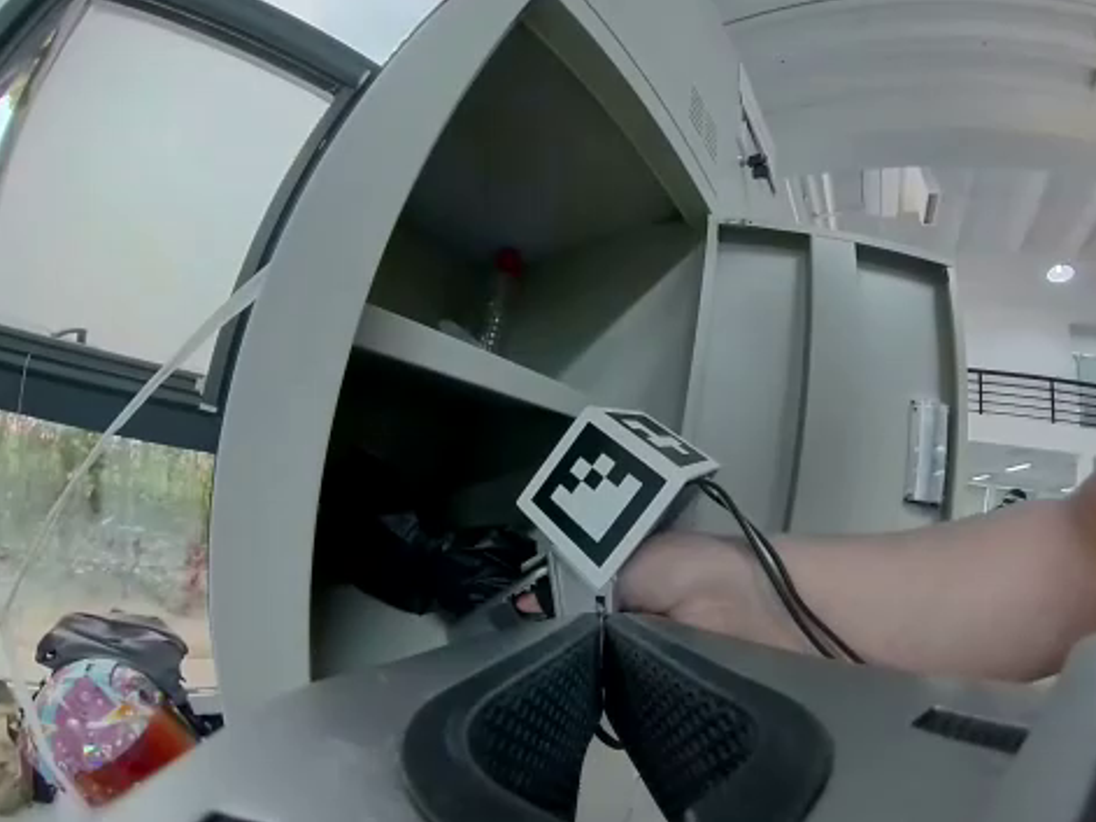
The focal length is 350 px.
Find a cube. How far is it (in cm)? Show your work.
Position in the image: (613, 497)
Edge pixels: (559, 442), (655, 528)
Span in the image = √((655 - 559)² + (528 - 442)²) = 129 px
Real span ≈ 6.7 cm
Depth = focal length · real span / span in the image = 350 · 6.7 / 129 = 18.2 cm
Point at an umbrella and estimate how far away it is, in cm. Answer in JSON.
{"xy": [424, 553], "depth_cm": 23.6}
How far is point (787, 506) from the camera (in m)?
0.259
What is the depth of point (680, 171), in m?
0.253
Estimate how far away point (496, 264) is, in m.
0.470
